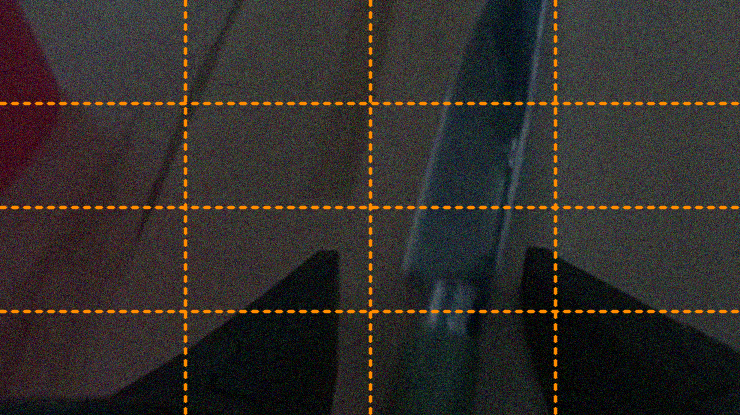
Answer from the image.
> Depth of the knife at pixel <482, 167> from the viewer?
11.3 centimetres, roughly.
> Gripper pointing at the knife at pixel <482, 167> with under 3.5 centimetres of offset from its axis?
Yes
